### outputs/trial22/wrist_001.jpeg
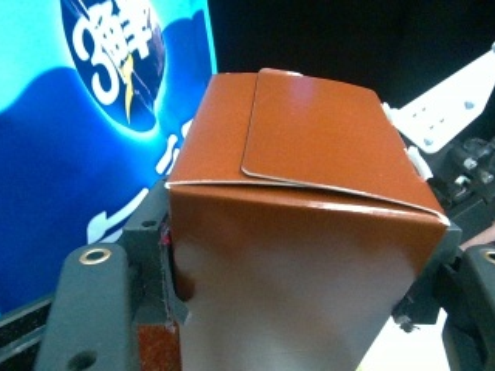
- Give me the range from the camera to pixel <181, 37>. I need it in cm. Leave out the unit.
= 16.4
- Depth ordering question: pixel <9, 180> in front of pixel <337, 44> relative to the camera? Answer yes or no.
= Yes
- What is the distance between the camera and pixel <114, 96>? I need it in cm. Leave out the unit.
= 11.7
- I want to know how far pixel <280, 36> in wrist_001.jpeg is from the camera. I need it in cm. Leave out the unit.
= 81.3
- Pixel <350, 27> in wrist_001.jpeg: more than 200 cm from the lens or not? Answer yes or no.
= No
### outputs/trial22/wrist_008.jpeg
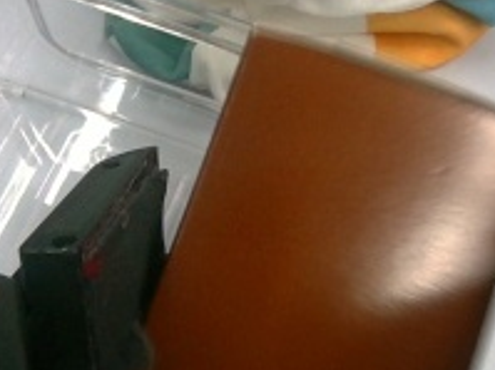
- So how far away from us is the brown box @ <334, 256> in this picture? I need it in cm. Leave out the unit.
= 7.9
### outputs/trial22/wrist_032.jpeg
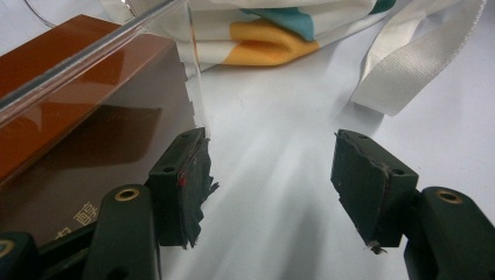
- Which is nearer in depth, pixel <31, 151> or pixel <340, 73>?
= pixel <31, 151>
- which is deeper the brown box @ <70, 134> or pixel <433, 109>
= pixel <433, 109>
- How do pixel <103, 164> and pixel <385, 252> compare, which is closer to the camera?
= pixel <103, 164>
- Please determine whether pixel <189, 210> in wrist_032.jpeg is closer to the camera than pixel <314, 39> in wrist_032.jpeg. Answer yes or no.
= Yes
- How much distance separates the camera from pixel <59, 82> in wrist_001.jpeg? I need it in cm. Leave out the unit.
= 9.3
